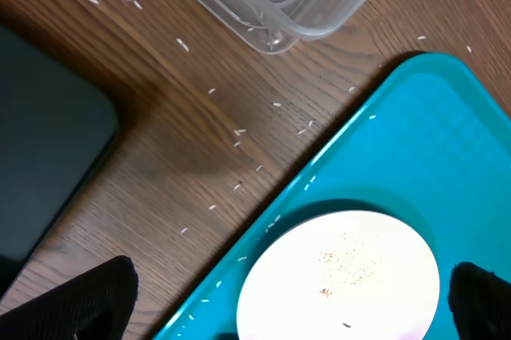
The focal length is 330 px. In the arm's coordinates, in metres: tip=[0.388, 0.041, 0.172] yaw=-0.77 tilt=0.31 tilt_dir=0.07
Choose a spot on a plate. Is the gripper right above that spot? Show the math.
Plate: pixel (339, 280)
Where the gripper would land: (246, 152)
Gap right in the image ~ 0.078 m
Gap up in the image ~ -0.118 m
Image right, in the arm's axes = (cos(yaw), sin(yaw)) = (cos(-0.77), sin(-0.77)) = (0.718, -0.696)
Image up, in the arm's axes = (-sin(yaw), cos(yaw)) = (0.696, 0.718)
Move = gap right * image right + gap up * image up = 0.078 * (0.718, -0.696) + (-0.118) * (0.696, 0.718) = (-0.026, -0.139) m
Goal = tip + move = (0.388, 0.041) + (-0.026, -0.139) = (0.362, -0.098) m
Distance to move = sqrt((-0.026)**2 + (-0.139)**2) = 0.141 m
Lined up (within 0.02 m)? 0.141 >= 0.02, so no
